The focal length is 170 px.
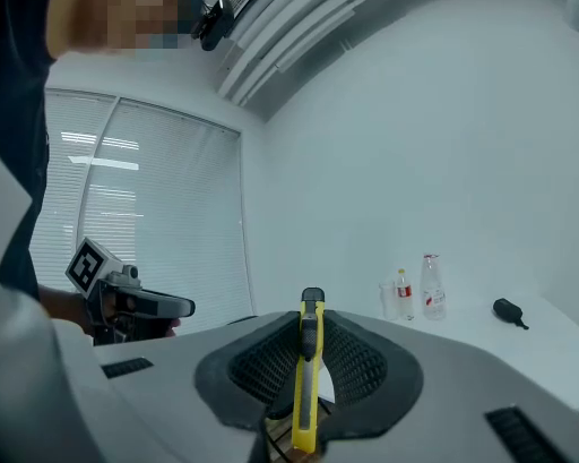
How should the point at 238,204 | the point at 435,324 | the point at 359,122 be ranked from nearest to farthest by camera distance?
the point at 435,324 → the point at 359,122 → the point at 238,204

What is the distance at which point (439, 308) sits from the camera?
537mm

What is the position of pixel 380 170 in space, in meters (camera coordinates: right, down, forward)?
(0.494, -0.340, 0.822)

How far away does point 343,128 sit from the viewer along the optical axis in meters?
1.00

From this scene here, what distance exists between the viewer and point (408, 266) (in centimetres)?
71.1

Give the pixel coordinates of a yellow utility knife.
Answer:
(307,376)

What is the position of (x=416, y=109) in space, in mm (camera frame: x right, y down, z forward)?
(664, -669, 641)

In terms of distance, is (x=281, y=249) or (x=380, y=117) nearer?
(x=380, y=117)

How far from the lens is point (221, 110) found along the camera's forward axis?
55.24 inches

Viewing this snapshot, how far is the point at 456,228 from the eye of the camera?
54.5cm

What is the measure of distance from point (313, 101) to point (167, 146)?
119.7cm

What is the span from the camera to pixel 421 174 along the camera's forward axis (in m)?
0.66

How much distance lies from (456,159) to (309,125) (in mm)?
1075

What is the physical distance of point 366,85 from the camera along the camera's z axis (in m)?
0.85

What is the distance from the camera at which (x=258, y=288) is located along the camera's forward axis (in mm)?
1336

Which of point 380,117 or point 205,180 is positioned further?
point 205,180

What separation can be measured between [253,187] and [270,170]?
24.8 centimetres

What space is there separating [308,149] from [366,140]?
48.5 centimetres
